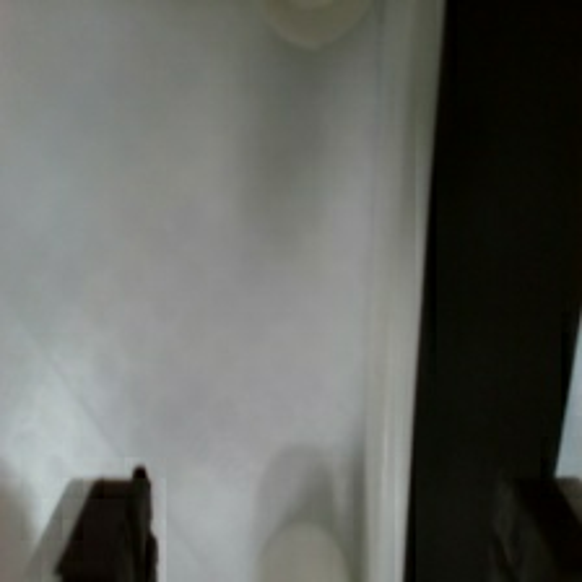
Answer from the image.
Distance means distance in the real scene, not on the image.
How far apart, point to point, are pixel (414, 515) and pixel (380, 139)?
Roughly 7.5 cm.
How far are pixel (466, 102) and pixel (214, 261) from each other?
Roughly 7.8 cm.
From pixel (190, 466), how far is pixel (14, 276)?
Roughly 6.2 cm.
Guess how far pixel (466, 102) is from the lens.
Roughly 11.7 cm.
How far is pixel (214, 261) from me, looking through this camera?
Roughly 12.4 cm.
Looking at this photo, what's the depth of pixel (61, 261)?
Roughly 12.3 cm.
How far away from the viewer does pixel (190, 466) sit?
Roughly 13.7 cm.
What distance separates pixel (14, 276) from the camera?
Roughly 12.4 cm.
